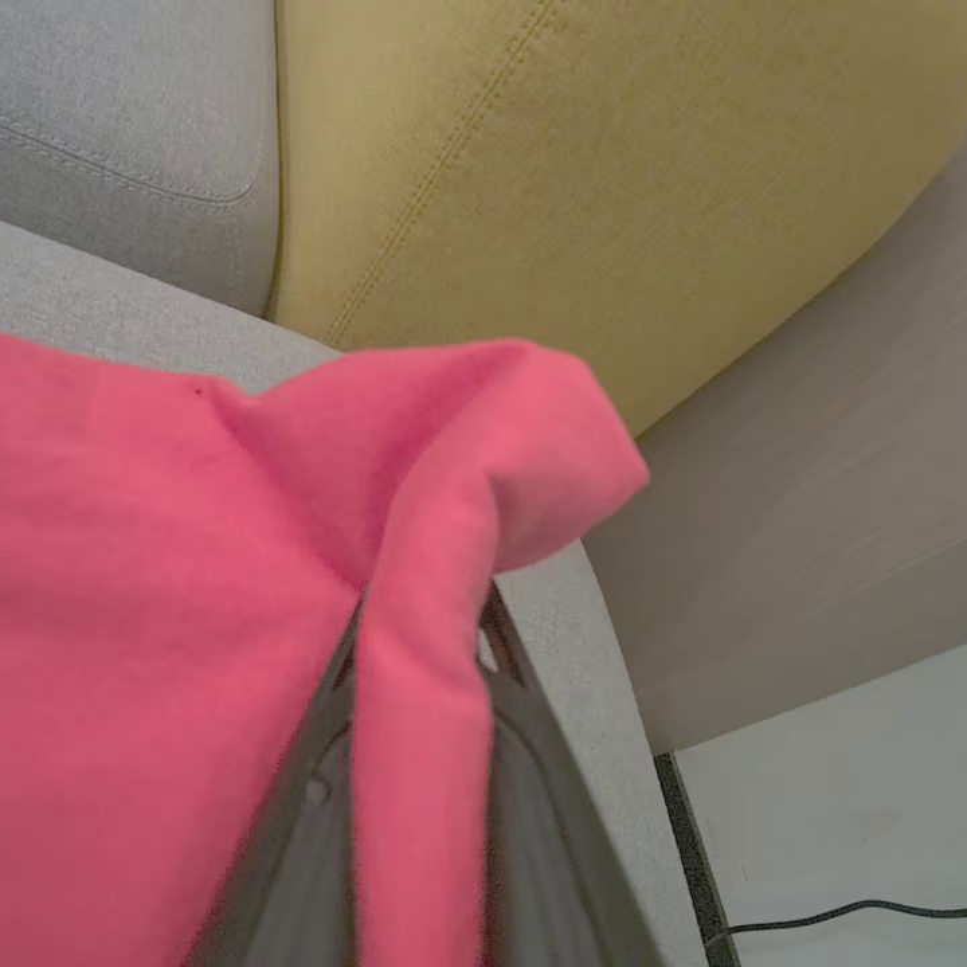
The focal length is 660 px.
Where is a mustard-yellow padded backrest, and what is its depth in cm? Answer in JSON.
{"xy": [595, 176], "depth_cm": 35.0}
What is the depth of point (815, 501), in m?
0.444
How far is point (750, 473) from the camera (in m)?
0.485
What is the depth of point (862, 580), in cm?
41.6
